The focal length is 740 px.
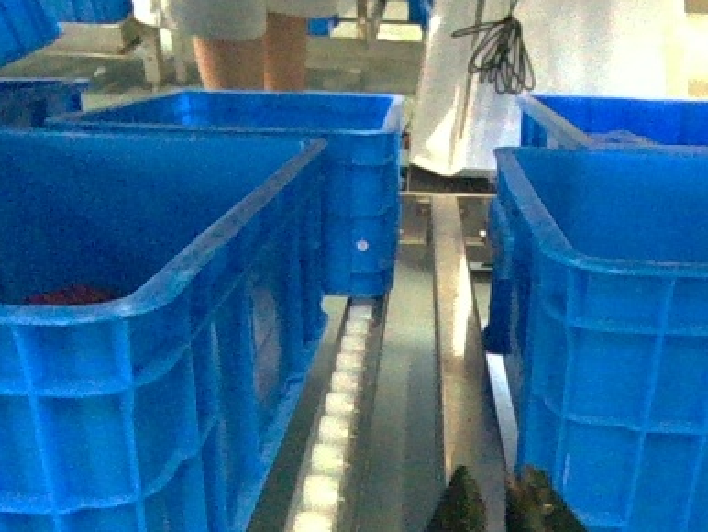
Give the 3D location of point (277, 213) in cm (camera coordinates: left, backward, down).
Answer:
(4.6, -47.6, -3.2)

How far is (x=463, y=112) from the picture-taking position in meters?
1.340

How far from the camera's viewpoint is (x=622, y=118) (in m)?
1.044

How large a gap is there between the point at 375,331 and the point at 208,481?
13.95 inches

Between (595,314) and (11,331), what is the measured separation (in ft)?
0.741

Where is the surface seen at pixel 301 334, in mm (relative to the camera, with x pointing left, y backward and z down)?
(40, -599, 55)

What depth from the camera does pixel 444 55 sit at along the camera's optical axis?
1393 millimetres

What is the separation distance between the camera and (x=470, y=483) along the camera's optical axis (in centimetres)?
9.3

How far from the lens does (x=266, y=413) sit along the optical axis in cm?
47.3

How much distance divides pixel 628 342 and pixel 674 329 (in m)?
0.020

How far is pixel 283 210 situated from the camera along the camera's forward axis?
497mm

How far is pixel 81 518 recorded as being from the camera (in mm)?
295

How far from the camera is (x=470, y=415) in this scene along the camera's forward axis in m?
0.516

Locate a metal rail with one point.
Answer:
(428, 353)

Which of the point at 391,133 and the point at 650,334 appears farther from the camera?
the point at 391,133

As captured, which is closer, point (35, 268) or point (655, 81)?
point (35, 268)

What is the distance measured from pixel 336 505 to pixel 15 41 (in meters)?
0.814

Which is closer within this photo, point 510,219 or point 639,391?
point 639,391
